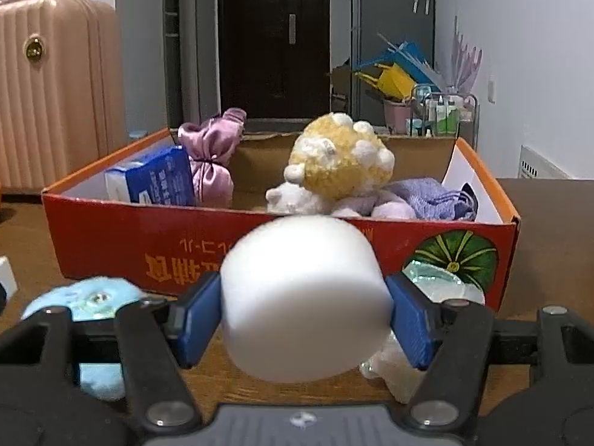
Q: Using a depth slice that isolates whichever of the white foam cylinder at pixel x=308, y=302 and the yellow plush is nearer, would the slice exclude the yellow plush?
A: yes
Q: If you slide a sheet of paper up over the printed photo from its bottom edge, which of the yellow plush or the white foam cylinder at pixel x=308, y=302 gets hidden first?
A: the white foam cylinder
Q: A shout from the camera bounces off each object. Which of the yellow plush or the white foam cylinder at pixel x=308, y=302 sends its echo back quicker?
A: the white foam cylinder
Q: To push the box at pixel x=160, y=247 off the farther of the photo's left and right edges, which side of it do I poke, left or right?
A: left
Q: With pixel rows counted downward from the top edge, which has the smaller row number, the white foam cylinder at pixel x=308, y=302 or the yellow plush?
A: the yellow plush
